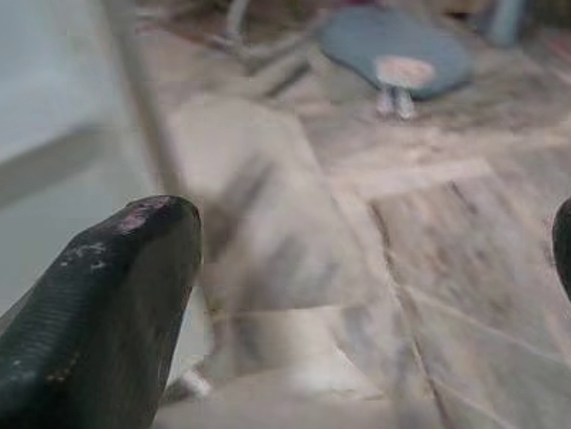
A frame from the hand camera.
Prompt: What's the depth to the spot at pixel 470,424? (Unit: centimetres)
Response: I'd say 88.0cm.

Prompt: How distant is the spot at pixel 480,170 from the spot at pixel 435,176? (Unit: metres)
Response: Roughly 0.108m.

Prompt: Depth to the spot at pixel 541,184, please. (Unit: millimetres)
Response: Maybe 1222mm.

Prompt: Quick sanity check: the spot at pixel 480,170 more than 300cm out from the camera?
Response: nope

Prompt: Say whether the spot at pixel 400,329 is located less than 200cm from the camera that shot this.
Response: yep

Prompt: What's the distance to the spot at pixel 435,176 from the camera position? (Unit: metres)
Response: Its depth is about 1.262m.

